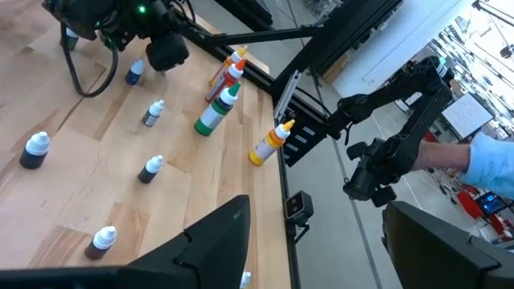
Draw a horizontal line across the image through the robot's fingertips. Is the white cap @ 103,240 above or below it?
below
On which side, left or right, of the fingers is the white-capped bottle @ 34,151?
left
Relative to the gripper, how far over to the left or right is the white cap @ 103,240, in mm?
left: 190
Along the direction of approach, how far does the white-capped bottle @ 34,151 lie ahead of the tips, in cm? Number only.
17.7
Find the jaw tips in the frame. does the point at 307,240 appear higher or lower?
lower
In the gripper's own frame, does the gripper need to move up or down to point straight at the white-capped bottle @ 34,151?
down
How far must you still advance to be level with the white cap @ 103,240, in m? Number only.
0.137
